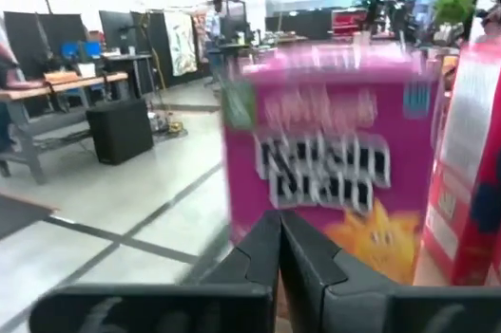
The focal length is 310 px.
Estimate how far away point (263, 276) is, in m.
0.06
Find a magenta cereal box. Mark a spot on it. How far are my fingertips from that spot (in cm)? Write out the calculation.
Where the fingertips would meet: pixel (281, 224), depth ≈ 11.0 cm
Magenta cereal box: pixel (332, 106), depth ≈ 9.7 cm
Ahead = object depth − fingertip depth = 9.7 − 11.0 = -1.3 cm
Right of the fingertips ≈ 1.5 cm
Down from the fingertips ≈ -3.9 cm
Straight-line distance = √(ahead² + right² + down²) = √((-1.3)² + 1.5² + (-3.9)²) = 4.4 cm
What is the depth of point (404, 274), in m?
0.11
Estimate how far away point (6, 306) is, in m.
1.45
